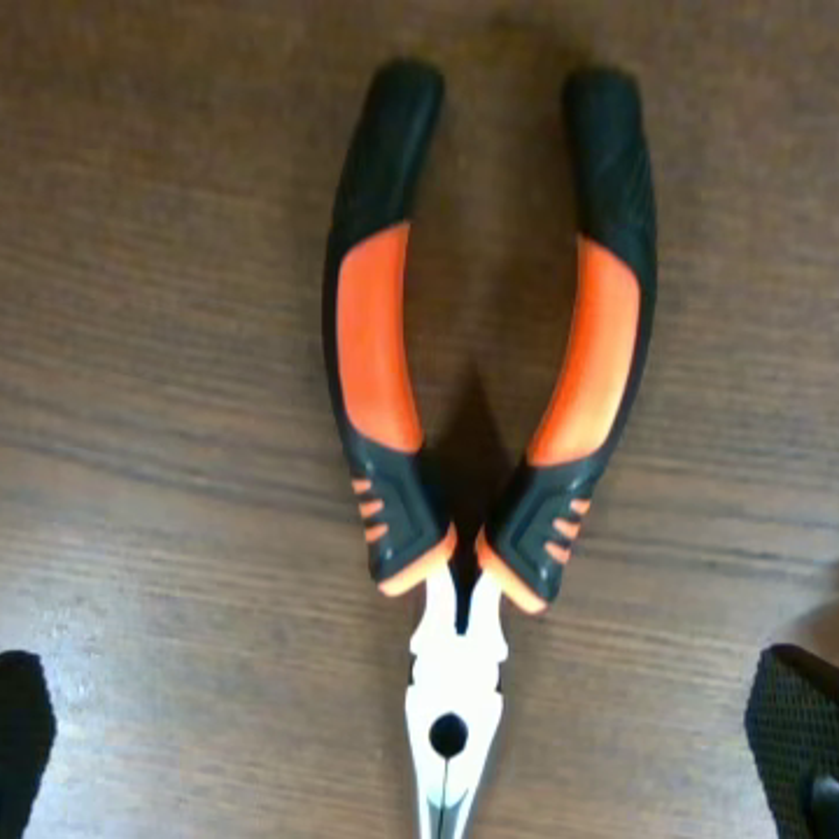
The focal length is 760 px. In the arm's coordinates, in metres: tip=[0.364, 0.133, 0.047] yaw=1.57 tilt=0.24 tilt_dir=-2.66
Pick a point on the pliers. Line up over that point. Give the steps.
Pliers: at (416, 546)
Spot straight below the gripper: (425, 559)
Error right in the picture: about -0.001 m
Error up in the picture: about 0.002 m
Picture right, in the arm's axes = (cos(yaw), sin(yaw)) = (cos(1.57), sin(1.57)) = (0.001, 1.000)
Picture up, in the arm's axes = (-sin(yaw), cos(yaw)) = (-1.000, 0.001)
Move = error right * picture right + error up * picture up = -0.001 * (0.001, 1.000) + 0.002 * (-1.000, 0.001) = (-0.002, -0.001) m
Target = tip + move = (0.364, 0.133) + (-0.002, -0.001) = (0.362, 0.132) m
Distance to move = sqrt((-0.002)^2 + (-0.001)^2) = 0.002 m
Lined up already (within 0.02 m)? 0.002 < 0.02, so yes
